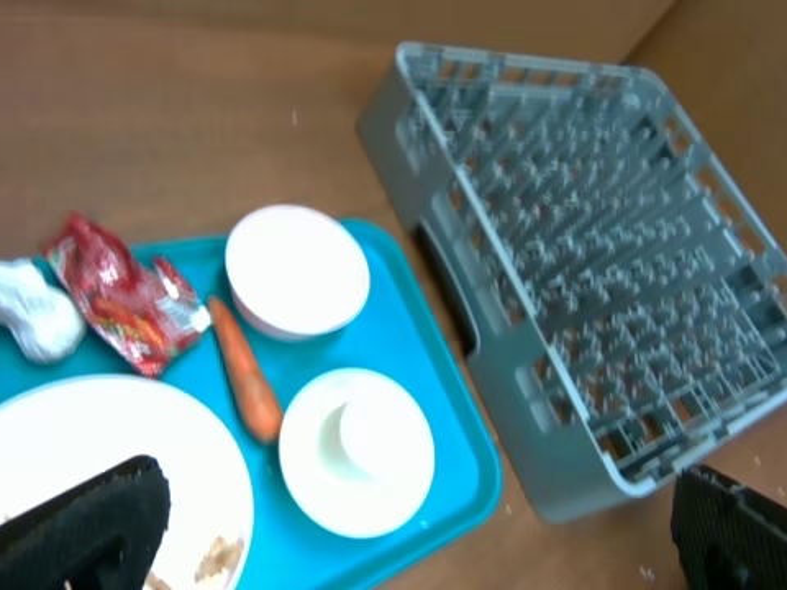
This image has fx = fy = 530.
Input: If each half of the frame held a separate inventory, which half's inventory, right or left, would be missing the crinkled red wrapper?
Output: Right.
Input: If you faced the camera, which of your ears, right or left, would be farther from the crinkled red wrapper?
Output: Left.
